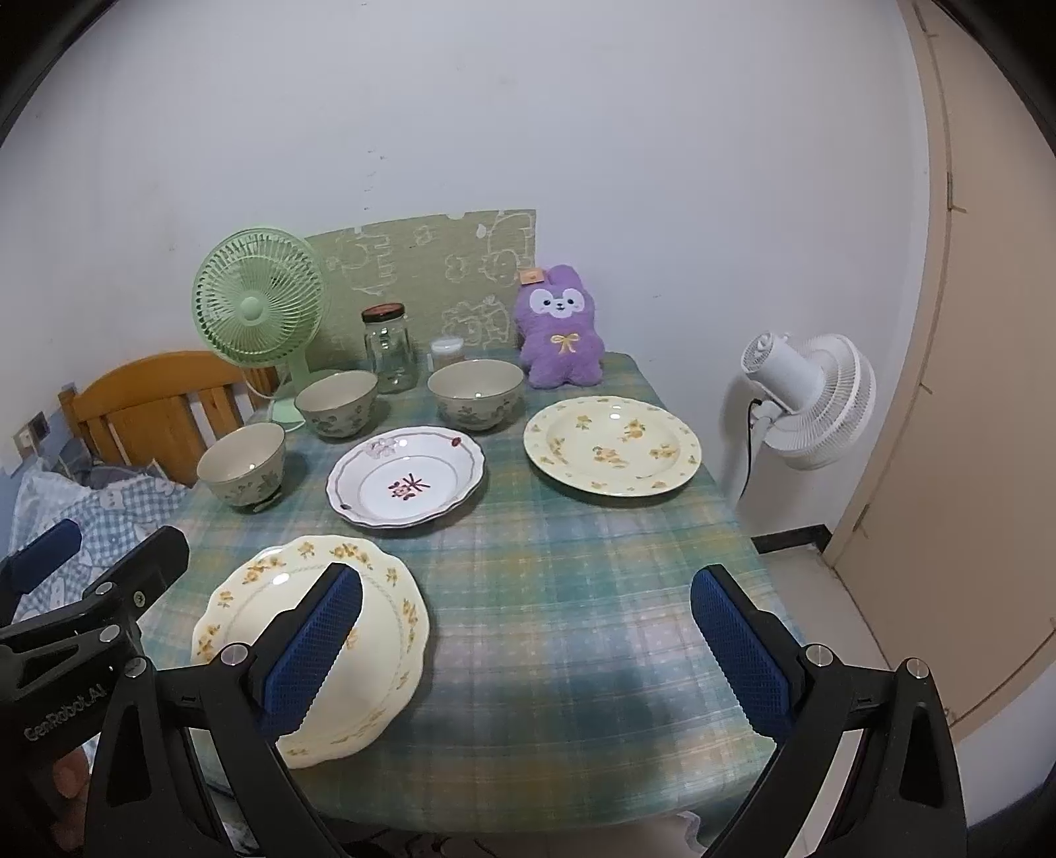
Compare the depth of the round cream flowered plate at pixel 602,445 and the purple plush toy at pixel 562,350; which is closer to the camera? The round cream flowered plate, it seems.
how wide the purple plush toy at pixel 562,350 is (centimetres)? Looks like 12.0 centimetres.
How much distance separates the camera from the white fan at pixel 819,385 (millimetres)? 619 millimetres, roughly.
